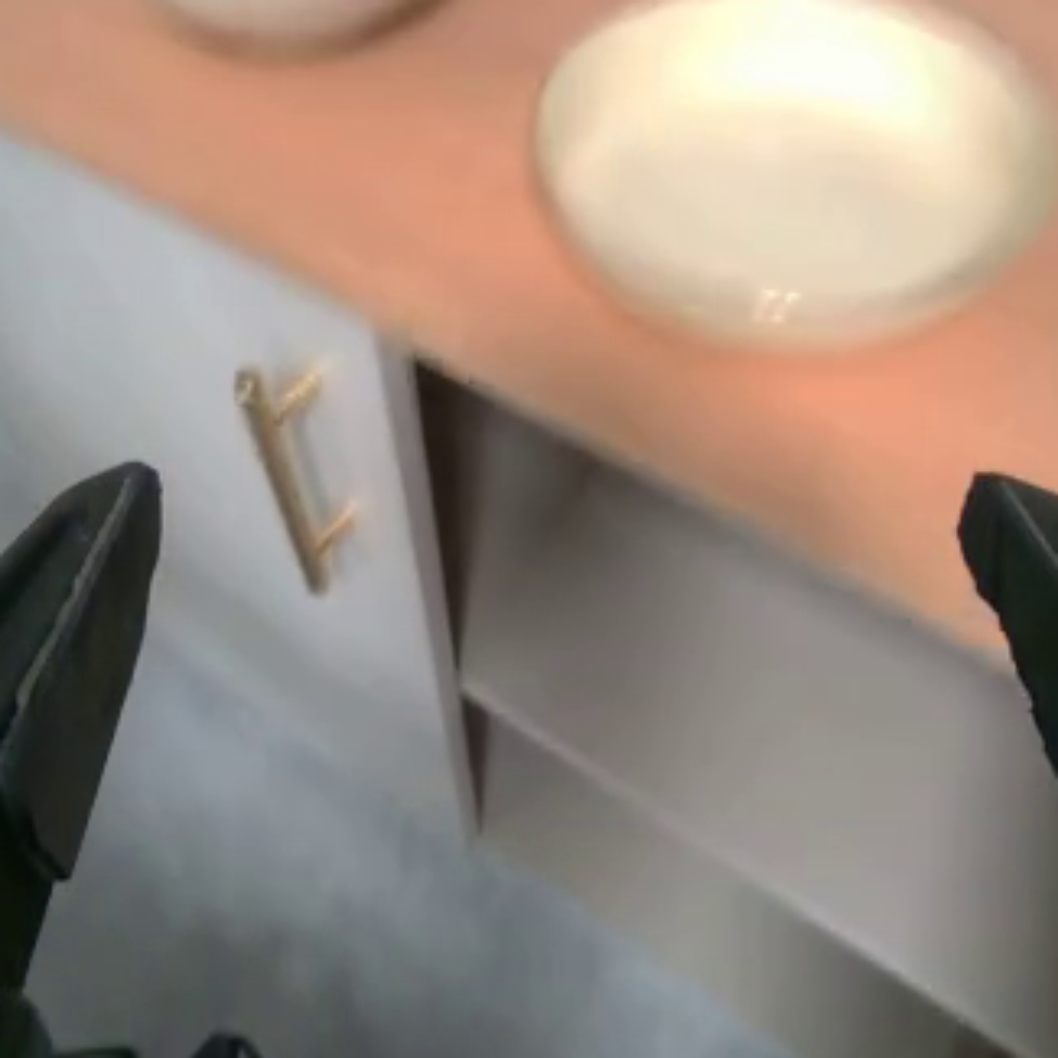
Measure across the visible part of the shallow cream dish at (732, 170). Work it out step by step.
Physical size: about 14.7 cm
Edges: (555, 209), (1039, 104)
Size in the image = sqrt((1039 - 555)^2 + (209 - 104)^2) = 495 px
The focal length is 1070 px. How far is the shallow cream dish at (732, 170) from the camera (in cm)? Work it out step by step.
Distance = focal length * physical size / size in the image = 1070 * 14.7 / 495 = 31.8 cm
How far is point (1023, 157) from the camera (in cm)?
31.0
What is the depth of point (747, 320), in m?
0.283
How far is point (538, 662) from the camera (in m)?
0.646
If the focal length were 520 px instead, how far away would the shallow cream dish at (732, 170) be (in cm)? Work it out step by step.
Distance = focal length * physical size / size in the image = 520 * 14.7 / 495 = 15.4 cm
